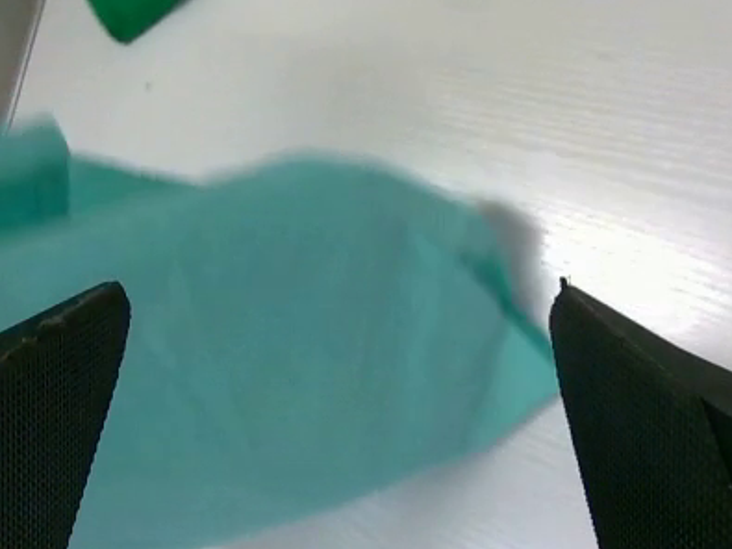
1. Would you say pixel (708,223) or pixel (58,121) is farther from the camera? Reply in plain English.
Probably pixel (58,121).
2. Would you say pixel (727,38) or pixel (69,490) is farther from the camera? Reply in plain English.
Probably pixel (727,38).
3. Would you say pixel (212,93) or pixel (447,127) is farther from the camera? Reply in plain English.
Probably pixel (212,93).
